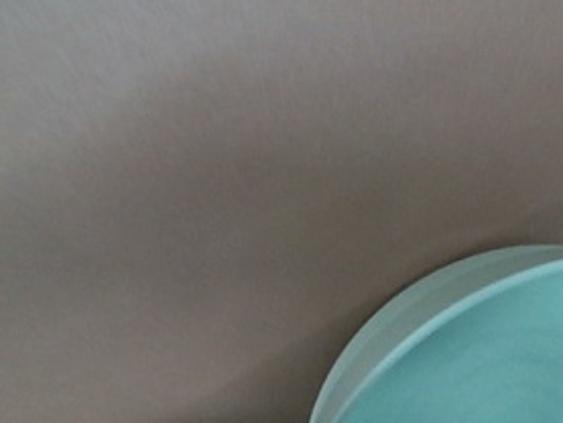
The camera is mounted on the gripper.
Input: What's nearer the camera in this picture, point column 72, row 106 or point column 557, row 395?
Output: point column 72, row 106
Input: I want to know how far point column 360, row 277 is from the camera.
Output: approximately 16.7cm
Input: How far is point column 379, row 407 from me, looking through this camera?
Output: approximately 18.4cm
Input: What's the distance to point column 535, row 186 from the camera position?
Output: approximately 16.2cm
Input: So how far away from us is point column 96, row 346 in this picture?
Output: approximately 17.1cm
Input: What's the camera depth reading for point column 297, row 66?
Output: approximately 15.6cm
